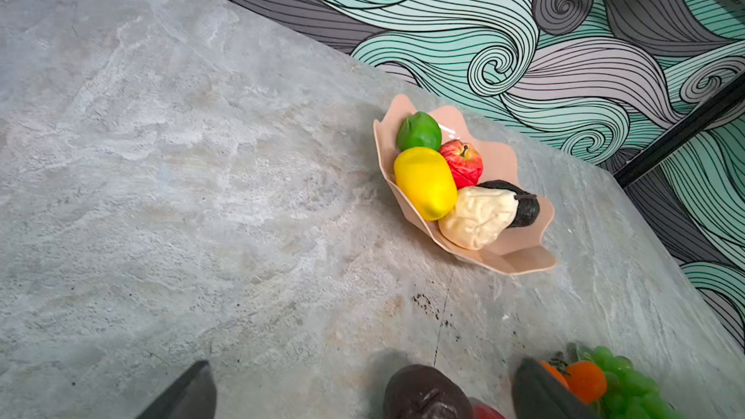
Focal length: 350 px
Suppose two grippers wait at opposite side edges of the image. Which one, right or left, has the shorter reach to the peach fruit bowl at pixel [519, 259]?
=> Right.
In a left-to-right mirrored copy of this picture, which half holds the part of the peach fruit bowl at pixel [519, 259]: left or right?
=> Left.
